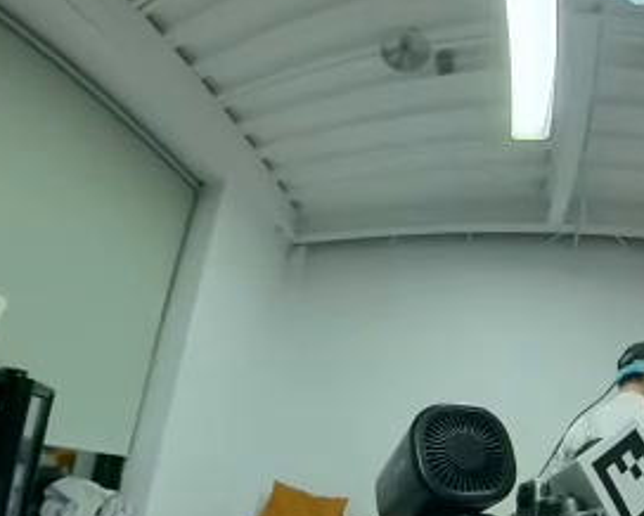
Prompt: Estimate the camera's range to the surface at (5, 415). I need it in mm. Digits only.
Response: 584

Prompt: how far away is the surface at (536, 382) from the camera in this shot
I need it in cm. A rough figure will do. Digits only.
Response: 221

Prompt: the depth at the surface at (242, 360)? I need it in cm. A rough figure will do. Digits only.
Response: 232

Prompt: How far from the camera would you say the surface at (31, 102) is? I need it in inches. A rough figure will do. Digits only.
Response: 53

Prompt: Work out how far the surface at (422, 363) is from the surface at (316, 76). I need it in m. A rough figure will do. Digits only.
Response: 1.89

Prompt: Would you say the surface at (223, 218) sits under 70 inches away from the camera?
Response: no

